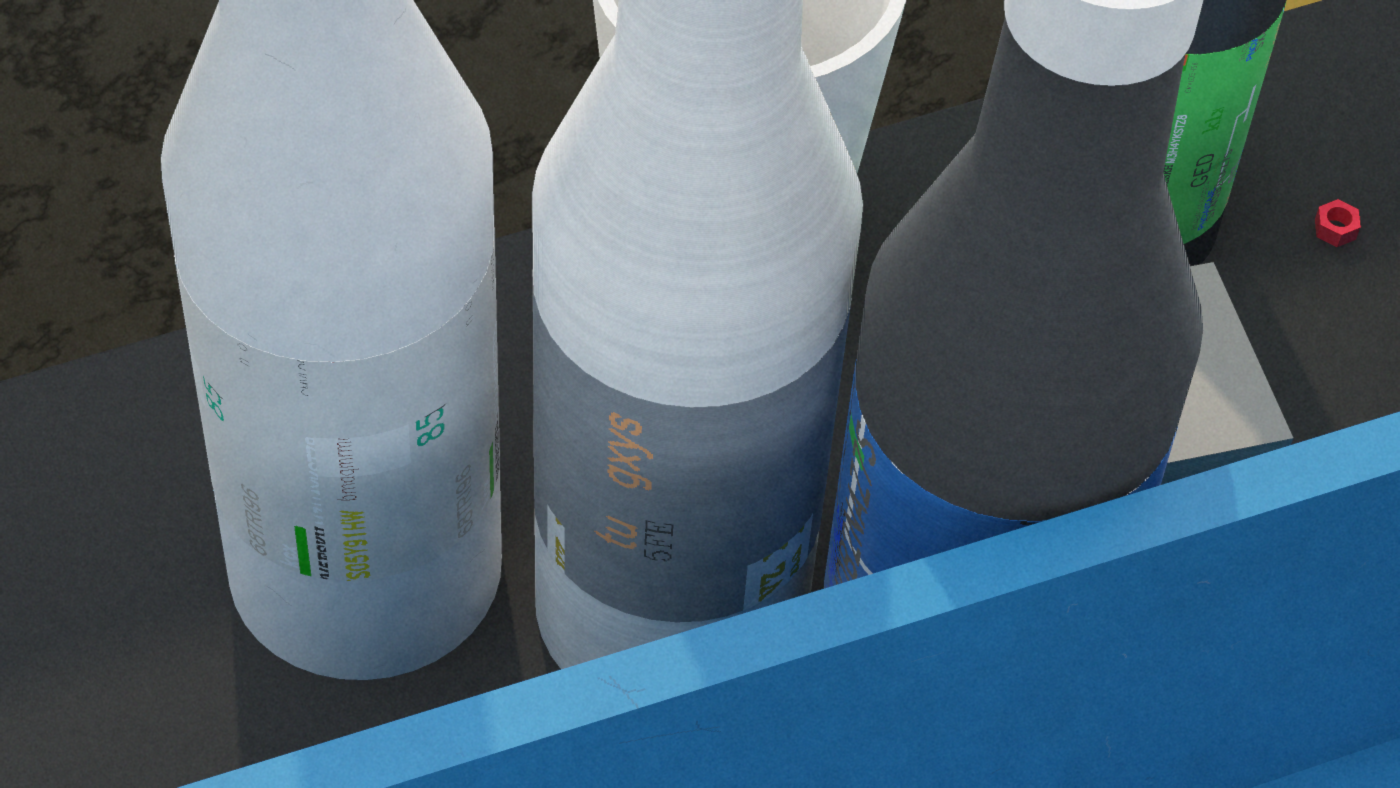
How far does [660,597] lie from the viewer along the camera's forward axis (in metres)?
0.59

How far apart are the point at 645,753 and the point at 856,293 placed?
0.21 meters

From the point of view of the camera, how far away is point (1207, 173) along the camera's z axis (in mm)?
670

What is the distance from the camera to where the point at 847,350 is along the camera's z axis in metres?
0.69

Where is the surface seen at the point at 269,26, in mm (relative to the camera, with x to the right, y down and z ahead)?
(-71, -61, 486)

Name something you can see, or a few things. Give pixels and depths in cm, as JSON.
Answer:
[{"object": "nut", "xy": [1340, 215], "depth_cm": 71.4}]

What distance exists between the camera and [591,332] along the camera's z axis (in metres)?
0.53

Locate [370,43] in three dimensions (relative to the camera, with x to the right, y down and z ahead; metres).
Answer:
(-0.055, -0.059, 0.494)

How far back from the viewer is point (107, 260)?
3.474ft

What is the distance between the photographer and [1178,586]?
53.0 centimetres

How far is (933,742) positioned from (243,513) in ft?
0.49

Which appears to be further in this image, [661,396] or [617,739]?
[661,396]

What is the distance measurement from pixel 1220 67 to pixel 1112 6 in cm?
20.8

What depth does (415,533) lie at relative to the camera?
58.9cm

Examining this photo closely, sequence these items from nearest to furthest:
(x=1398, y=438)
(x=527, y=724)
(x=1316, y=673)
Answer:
(x=527, y=724) < (x=1398, y=438) < (x=1316, y=673)

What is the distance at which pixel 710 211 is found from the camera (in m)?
0.50

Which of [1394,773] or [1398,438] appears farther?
[1394,773]

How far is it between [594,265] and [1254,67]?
0.654ft
